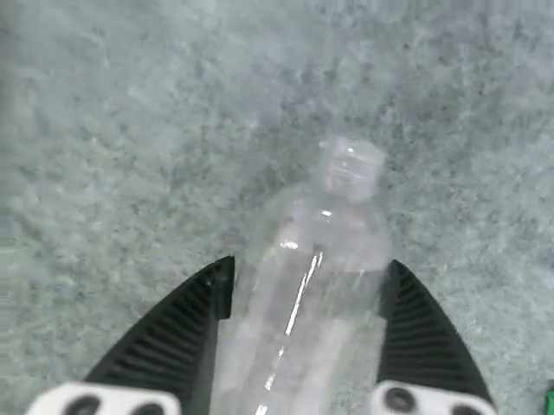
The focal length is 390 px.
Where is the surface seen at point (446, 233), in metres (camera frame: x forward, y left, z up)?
(0.148, -0.061, -0.010)

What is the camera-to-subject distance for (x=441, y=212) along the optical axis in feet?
0.48

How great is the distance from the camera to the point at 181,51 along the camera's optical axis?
0.399 ft

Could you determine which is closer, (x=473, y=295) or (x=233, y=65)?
(x=233, y=65)

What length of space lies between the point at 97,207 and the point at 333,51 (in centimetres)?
9.4

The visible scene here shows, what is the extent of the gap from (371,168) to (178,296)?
7.7 centimetres

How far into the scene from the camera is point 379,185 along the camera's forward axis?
0.14 meters

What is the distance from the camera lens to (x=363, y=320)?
14.6 centimetres

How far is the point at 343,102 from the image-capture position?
0.13 m

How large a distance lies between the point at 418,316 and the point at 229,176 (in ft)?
0.24

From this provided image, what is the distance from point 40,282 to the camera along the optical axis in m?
0.14

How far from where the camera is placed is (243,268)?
137mm

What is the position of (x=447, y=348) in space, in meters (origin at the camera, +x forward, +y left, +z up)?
(0.090, -0.037, -0.032)

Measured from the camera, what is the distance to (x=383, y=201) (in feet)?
0.47

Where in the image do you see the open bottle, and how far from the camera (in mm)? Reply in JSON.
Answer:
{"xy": [322, 234], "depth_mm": 132}

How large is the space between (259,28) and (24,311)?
13.0 centimetres
